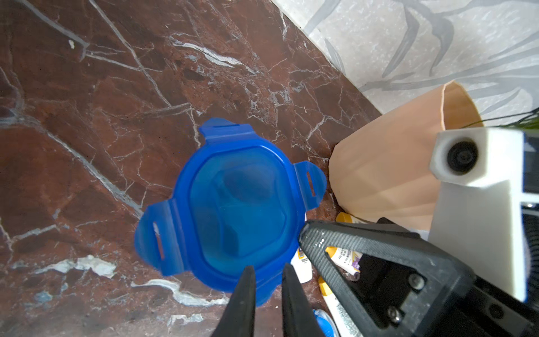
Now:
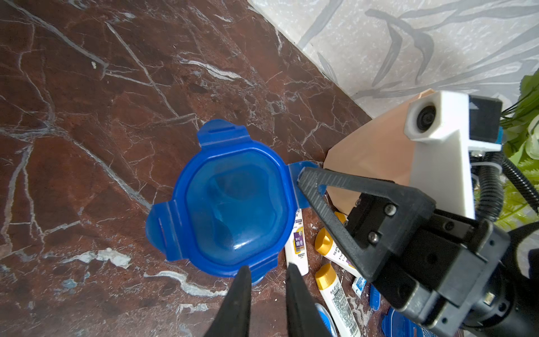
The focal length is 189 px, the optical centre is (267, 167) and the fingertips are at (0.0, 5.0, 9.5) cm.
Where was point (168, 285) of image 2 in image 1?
[158, 295]
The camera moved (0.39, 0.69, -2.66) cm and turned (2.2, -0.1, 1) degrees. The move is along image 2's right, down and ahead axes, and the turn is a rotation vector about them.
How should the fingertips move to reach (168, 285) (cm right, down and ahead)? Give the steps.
Same point in image 1: (158, 295)
Lens distortion: small
Corrected for the turn = (158, 295) rotated by (-2.2, 0.1, -1) degrees = (158, 308)
Parallax in y = 308 − 285 = 23 px
Pixels from centre = 308 − 167 = 141 px
Depth = (focal length × move down − pixels from centre × move ahead) ÷ parallax = (189 × 0.69 − 141 × (-2.66)) ÷ 23 = (130.41 − (-375.06)) ÷ 23 = 505.47 ÷ 23 = 22.0 cm
Right of the camera ≈ -11.7 cm
Down from the camera ≈ 12.8 cm
From the fingertips = (right, down, depth) − fingertips = (-11.7, 12.8, 22.0) − (0.0, 5.0, 9.5) = (-11.7, 7.8, 12.5) cm
Between the fingers? no
